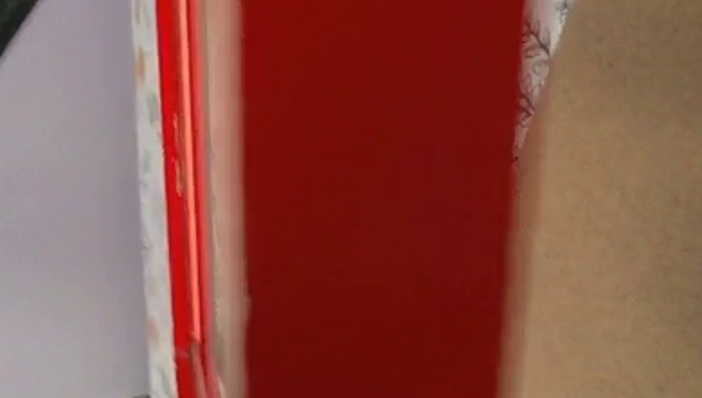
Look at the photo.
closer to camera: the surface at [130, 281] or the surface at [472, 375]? The surface at [472, 375]
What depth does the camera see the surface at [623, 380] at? 12.2 cm
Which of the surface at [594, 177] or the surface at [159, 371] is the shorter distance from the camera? The surface at [594, 177]
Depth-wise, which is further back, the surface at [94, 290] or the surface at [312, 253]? The surface at [94, 290]
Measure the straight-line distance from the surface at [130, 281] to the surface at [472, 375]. 63.7 cm
